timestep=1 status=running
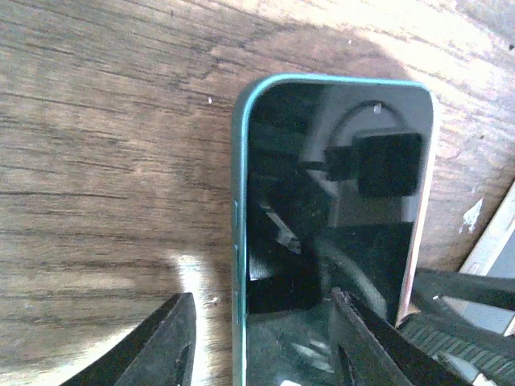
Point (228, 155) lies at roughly ninety-five millimetres from the camera.
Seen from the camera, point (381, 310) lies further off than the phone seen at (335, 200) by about twenty-two millimetres.
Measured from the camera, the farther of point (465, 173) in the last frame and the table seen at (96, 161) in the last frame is point (465, 173) in the last frame.
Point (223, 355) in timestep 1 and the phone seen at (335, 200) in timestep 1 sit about seventy millimetres from each other.
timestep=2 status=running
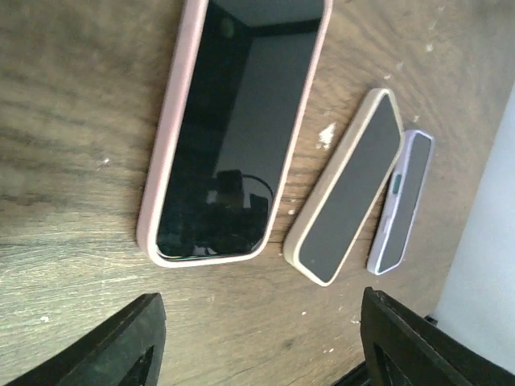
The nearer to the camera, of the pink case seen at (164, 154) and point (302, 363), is the pink case seen at (164, 154).
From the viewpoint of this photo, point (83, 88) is one hundred seven millimetres away.
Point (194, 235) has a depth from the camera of one hundred forty-three millimetres.
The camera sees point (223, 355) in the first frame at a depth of one hundred fourteen millimetres.
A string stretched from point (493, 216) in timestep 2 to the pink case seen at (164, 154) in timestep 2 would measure seven hundred eighty-five millimetres.
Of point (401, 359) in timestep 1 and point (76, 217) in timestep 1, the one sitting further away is point (76, 217) in timestep 1.
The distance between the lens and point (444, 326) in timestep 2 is seven hundred twenty-eight millimetres.
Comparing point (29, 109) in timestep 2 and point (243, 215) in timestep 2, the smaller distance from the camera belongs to point (29, 109) in timestep 2.
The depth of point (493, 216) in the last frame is six hundred eighty-two millimetres.
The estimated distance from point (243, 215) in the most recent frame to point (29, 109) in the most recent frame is ninety-eight millimetres.
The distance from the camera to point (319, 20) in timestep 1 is ninety-eight millimetres.
